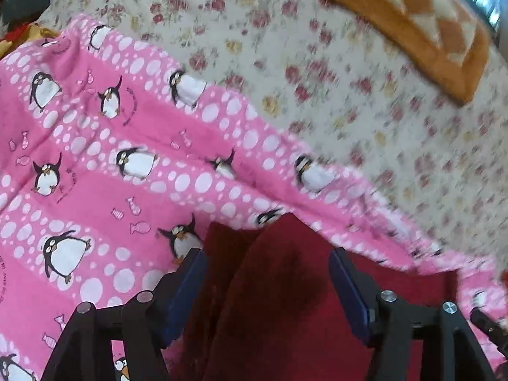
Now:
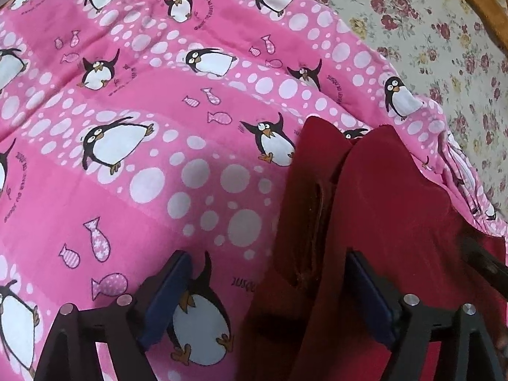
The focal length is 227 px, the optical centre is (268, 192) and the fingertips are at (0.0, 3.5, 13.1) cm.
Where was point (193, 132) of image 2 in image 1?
[120, 244]
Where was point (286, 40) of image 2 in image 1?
[200, 133]
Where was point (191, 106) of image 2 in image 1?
[117, 219]
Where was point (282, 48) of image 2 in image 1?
[198, 140]
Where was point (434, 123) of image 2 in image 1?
[352, 189]
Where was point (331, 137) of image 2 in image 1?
[230, 236]
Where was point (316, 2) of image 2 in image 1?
[226, 88]
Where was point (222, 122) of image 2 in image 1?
[142, 231]
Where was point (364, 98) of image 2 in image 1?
[277, 179]
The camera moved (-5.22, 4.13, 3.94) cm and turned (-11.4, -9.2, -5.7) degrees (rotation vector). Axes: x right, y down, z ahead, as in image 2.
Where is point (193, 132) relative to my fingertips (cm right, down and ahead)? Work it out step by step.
Match in image 1: (120, 244)
Lens distortion: too large to triangulate
Depth: about 14.9 cm
Right of the camera: about -5.3 cm
Down from the camera: about -4.2 cm
From the fingertips = (right, down, depth) - fingertips = (-5.3, -4.2, 14.9) - (0.0, 3.5, 13.1) = (-5.3, -7.7, 1.8) cm
Would the fingertips close on that exact spot? no
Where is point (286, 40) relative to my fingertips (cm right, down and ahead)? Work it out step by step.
Match in image 1: (200, 133)
Lens distortion: too large to triangulate
Depth: about 21.5 cm
Right of the camera: about 1.9 cm
Down from the camera: about -17.2 cm
From the fingertips = (right, down, depth) - fingertips = (1.9, -17.2, 21.5) - (0.0, 3.5, 13.1) = (1.9, -20.7, 8.4) cm
Would the fingertips close on that exact spot? no
